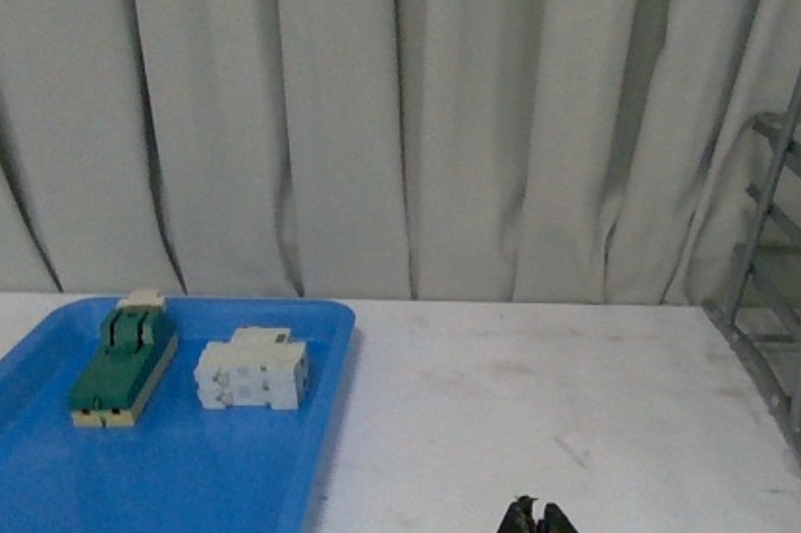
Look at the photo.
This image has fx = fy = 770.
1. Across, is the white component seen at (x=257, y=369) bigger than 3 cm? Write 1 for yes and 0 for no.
1
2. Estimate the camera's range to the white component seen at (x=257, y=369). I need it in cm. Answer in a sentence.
The estimated depth of the white component seen at (x=257, y=369) from the camera is 57.7 cm.
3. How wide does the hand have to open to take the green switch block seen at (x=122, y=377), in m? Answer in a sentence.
The true width of the green switch block seen at (x=122, y=377) is 0.055 m.
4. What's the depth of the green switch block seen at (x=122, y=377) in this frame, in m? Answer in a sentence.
The green switch block seen at (x=122, y=377) is at a depth of 0.580 m.
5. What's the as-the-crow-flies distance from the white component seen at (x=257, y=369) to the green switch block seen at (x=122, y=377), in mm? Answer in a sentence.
The distance from the white component seen at (x=257, y=369) to the green switch block seen at (x=122, y=377) is 104 mm.
